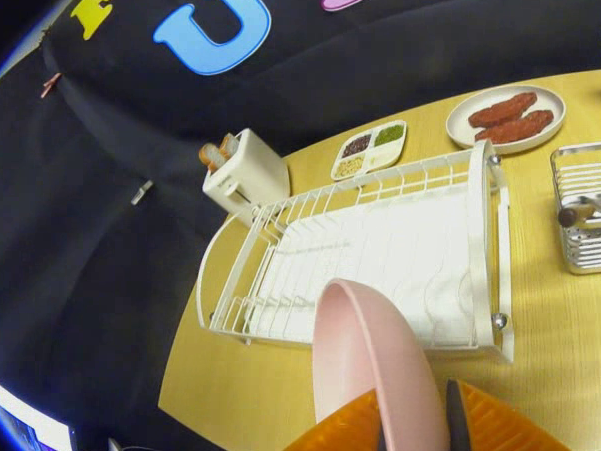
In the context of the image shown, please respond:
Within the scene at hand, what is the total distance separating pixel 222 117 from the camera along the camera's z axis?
0.859 metres

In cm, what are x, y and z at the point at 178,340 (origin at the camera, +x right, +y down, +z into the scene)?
(-31.4, 28.7, 70.1)

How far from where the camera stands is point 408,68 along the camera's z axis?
61.9cm

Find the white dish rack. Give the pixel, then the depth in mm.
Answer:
[379, 256], 412 mm

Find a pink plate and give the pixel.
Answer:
(369, 361)

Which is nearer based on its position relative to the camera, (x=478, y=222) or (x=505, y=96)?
(x=478, y=222)

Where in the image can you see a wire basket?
(599, 206)

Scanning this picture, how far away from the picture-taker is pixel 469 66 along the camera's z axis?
56.5 cm

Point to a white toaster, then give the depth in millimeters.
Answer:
(244, 173), 619 millimeters

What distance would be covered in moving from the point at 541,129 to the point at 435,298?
33.5cm

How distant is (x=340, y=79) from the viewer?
0.692 metres

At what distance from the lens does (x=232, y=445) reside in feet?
1.242

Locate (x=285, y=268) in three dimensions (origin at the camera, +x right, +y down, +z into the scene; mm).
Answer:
(-27, 80, 546)

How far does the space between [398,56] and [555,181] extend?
20.91 inches

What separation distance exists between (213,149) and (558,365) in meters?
0.708

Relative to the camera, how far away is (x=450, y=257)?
0.336 m

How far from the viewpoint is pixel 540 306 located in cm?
23.3

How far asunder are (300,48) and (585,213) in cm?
68.7

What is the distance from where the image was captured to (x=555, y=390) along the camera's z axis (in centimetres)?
17.3

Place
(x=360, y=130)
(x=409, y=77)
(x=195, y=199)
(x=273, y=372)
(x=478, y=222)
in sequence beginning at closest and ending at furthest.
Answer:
1. (x=478, y=222)
2. (x=273, y=372)
3. (x=409, y=77)
4. (x=360, y=130)
5. (x=195, y=199)

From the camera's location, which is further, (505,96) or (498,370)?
(505,96)
